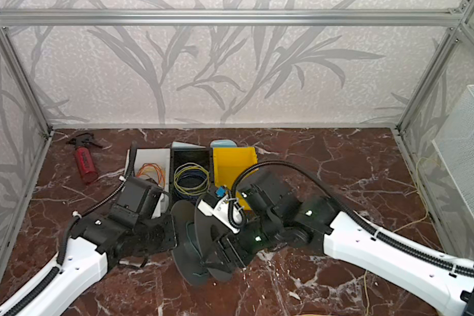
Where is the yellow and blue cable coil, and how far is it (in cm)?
(192, 180), 108.6 cm
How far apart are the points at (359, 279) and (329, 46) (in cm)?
62.8
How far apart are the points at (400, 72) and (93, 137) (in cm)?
96.6
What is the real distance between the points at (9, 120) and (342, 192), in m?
0.977
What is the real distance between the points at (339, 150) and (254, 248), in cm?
64.4
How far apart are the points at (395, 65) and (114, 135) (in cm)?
88.8
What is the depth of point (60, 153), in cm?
116.8
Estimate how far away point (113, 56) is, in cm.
107.9
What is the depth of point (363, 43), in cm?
105.9
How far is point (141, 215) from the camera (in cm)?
63.5
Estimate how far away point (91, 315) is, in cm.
85.6
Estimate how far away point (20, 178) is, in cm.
114.2
